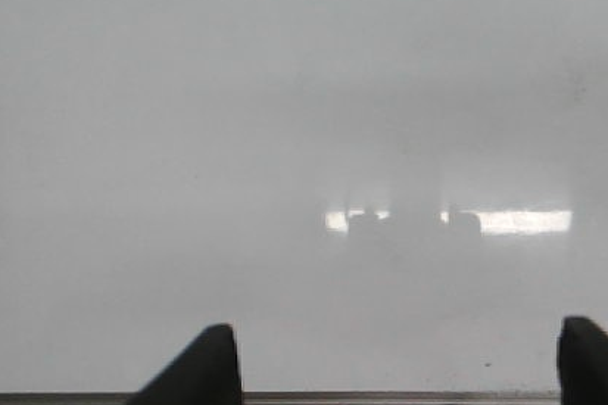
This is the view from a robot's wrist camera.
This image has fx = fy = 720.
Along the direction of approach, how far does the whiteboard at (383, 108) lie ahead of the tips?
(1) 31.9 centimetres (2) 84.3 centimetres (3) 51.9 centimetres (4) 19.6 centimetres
4
